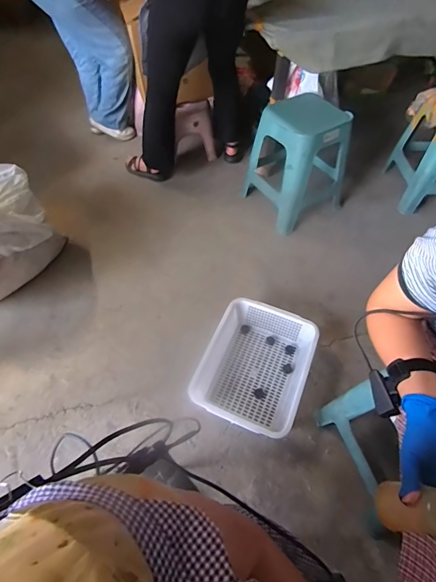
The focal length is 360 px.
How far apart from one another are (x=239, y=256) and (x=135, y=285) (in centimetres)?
45.8

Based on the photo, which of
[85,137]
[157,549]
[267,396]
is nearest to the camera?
[157,549]

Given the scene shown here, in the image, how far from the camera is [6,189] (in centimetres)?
136.9

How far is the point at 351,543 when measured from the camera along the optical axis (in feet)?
3.36

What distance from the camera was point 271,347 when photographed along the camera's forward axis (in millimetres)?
1339

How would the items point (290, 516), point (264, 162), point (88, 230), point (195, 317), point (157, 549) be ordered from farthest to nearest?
point (264, 162) → point (88, 230) → point (195, 317) → point (290, 516) → point (157, 549)

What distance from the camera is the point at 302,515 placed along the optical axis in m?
1.06

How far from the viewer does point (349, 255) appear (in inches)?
61.85

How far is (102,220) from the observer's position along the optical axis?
1.70 metres

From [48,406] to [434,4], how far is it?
2352 millimetres

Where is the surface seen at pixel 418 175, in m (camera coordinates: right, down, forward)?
(0.940, -0.541, 1.673)

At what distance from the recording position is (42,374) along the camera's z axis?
1.27 metres

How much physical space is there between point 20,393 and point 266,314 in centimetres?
90.5

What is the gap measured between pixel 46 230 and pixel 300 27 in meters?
1.30

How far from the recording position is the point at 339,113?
56.75 inches

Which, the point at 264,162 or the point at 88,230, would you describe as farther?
the point at 264,162

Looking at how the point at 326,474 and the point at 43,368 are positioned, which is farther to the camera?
the point at 43,368

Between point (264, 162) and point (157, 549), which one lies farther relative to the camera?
point (264, 162)

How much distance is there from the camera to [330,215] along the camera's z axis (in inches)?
69.36

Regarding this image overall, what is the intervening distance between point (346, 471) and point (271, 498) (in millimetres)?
251

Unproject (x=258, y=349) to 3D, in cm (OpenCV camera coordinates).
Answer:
(15.2, 21.6, 132.5)

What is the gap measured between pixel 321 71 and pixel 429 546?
66.66 inches

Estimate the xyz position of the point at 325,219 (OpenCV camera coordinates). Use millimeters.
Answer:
(528, -352, 1756)
